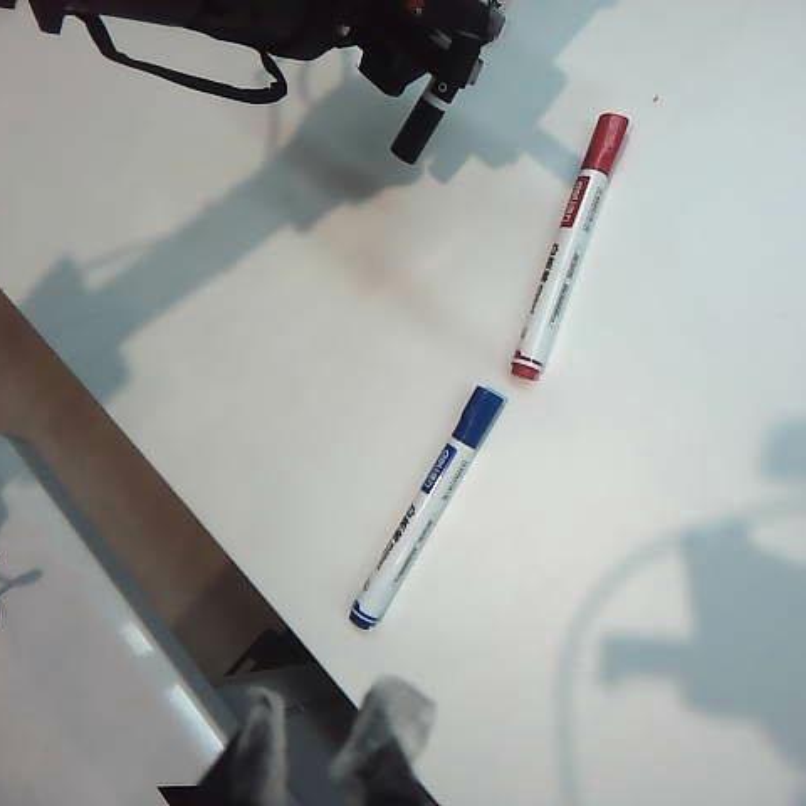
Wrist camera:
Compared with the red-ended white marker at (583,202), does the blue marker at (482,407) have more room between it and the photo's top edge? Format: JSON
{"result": "yes"}
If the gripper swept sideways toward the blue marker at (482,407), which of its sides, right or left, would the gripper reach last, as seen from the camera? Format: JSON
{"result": "right"}
